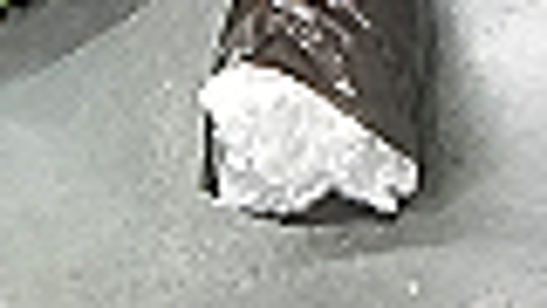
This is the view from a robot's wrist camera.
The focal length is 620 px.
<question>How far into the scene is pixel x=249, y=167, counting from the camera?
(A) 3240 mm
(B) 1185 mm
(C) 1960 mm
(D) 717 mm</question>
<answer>D</answer>
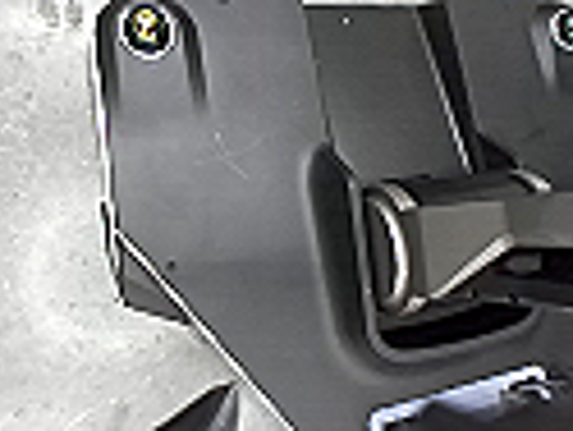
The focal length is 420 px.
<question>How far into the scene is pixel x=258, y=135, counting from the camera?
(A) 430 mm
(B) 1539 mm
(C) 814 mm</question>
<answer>A</answer>
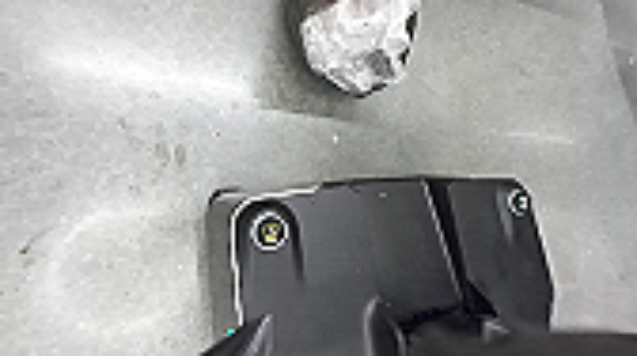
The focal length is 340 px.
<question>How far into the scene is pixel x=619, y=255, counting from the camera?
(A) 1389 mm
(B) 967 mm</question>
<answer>A</answer>
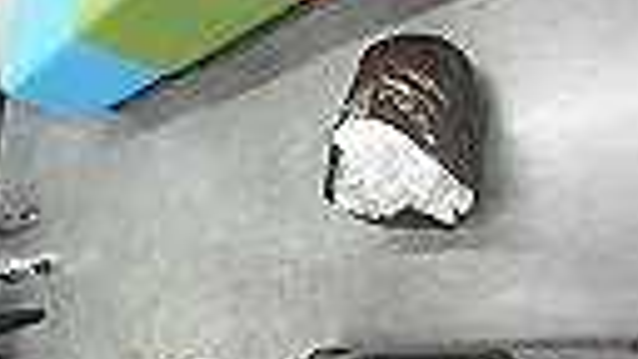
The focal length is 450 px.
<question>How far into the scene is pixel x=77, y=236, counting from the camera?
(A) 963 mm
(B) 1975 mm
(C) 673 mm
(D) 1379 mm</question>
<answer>B</answer>
